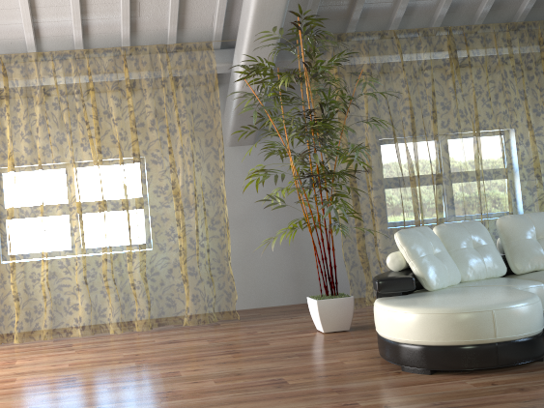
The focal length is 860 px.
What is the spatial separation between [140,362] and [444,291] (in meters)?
2.14

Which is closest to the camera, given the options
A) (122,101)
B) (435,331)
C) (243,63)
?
(435,331)

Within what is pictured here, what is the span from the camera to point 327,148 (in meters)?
6.50

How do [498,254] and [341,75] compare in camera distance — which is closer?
[498,254]

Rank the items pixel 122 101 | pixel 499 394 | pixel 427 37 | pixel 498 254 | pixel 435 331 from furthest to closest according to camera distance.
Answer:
pixel 122 101 > pixel 427 37 > pixel 498 254 > pixel 435 331 > pixel 499 394

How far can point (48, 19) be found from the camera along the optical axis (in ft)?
24.0

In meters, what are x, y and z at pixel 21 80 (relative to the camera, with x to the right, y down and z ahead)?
(-4.45, -2.19, 14.85)

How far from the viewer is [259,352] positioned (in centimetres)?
608

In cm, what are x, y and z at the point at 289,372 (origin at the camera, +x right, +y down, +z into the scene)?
(10, 102, 528)

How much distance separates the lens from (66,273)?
1468cm

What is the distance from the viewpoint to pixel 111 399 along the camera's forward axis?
4859mm

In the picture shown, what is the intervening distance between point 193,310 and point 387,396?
9.45m

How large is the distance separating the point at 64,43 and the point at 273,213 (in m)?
2.71

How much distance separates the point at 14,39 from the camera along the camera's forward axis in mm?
7473

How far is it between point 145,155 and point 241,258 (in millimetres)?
6180

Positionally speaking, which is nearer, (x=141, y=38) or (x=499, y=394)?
(x=499, y=394)

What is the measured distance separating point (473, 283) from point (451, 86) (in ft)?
26.3

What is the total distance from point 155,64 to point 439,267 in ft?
31.1

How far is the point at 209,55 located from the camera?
551 inches

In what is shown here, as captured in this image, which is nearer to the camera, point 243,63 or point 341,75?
point 243,63

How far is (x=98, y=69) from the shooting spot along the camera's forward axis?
14.5 metres

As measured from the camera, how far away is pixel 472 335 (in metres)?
4.83

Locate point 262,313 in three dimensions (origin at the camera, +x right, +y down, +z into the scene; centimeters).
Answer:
(-10, 104, 824)
